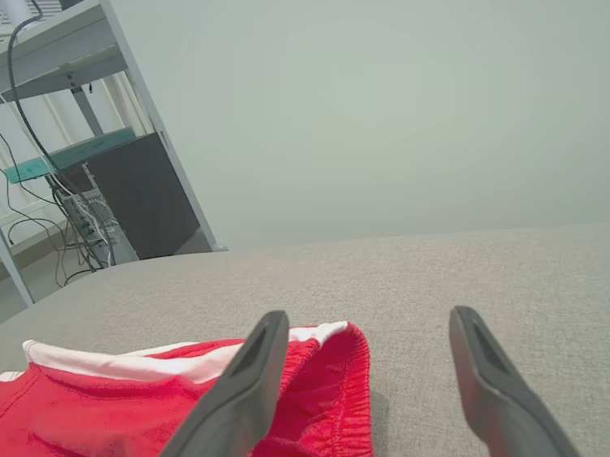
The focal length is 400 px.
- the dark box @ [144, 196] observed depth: 1.56 m
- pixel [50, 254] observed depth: 2.02 m
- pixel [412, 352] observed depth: 0.24 m
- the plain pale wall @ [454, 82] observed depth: 0.61 m
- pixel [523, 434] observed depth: 0.06 m
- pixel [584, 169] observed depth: 0.58 m
